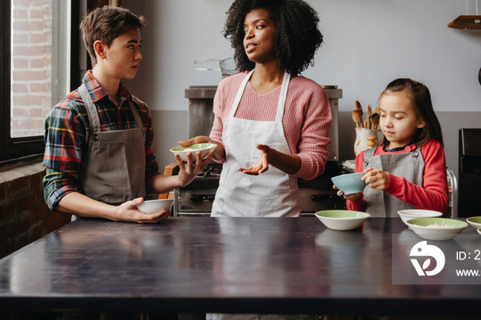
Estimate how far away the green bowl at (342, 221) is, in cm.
132.5
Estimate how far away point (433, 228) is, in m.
1.160
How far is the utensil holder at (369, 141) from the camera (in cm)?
298.8
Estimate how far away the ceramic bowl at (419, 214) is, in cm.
134.9
